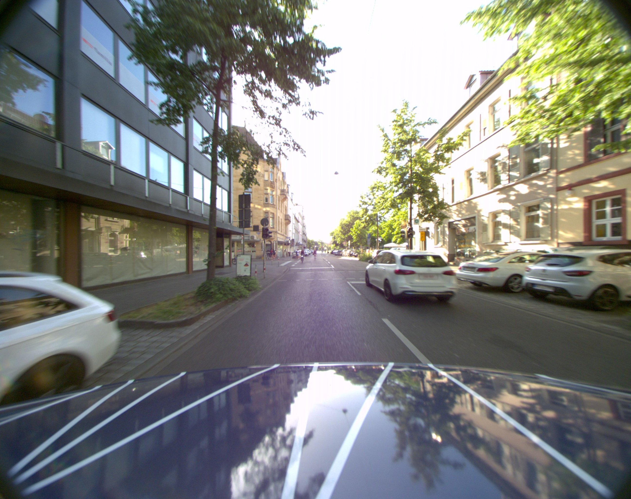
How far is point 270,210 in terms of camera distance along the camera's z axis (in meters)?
36.4

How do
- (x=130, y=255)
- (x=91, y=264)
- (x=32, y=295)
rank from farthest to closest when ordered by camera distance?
(x=130, y=255) → (x=91, y=264) → (x=32, y=295)

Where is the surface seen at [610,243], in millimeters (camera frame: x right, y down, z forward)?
(12550, -360, 9470)

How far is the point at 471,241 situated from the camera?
19.4 metres

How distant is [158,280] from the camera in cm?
1012

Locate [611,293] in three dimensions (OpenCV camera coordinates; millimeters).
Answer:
(6978, 990, 5248)

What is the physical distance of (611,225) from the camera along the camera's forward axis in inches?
449

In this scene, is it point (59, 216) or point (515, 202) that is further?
point (515, 202)

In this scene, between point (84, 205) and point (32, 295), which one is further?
point (84, 205)

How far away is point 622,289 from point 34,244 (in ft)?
49.4

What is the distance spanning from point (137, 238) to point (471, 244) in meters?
23.4

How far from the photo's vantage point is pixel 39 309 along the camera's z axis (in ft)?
6.79

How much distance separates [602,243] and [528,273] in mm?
6836

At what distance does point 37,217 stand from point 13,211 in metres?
0.94

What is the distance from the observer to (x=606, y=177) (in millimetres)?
9554

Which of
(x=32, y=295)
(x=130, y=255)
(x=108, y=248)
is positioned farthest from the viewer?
(x=130, y=255)

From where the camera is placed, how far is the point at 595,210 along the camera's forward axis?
33.5 ft

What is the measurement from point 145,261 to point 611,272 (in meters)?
15.0

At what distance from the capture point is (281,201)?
141 feet

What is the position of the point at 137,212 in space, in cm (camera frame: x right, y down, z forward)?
(-598, -132, 738)

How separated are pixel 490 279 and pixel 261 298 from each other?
7934mm

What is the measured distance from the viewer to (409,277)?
526 centimetres

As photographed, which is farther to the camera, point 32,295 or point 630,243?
point 630,243
